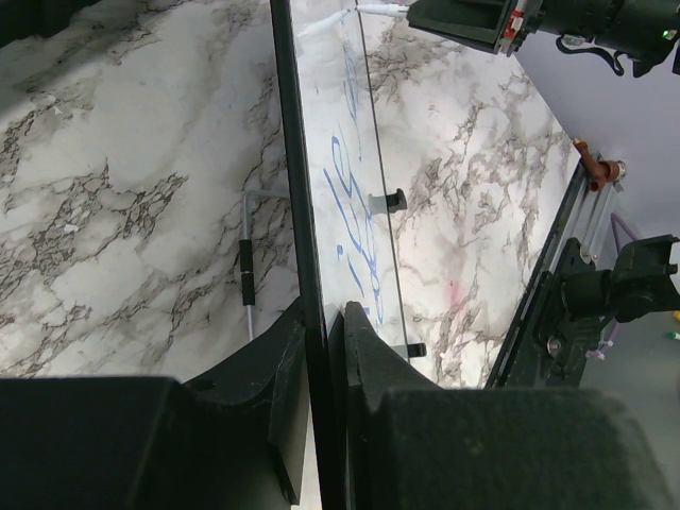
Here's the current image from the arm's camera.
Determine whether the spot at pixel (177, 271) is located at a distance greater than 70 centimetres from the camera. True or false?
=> False.
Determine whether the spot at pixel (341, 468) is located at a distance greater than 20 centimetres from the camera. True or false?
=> False.
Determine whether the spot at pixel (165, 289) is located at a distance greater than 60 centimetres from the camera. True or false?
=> False.
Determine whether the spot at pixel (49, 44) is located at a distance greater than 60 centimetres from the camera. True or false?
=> False.
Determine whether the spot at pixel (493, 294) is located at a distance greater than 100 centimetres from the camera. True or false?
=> False.
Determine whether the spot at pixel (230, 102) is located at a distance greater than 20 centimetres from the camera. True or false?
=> True.
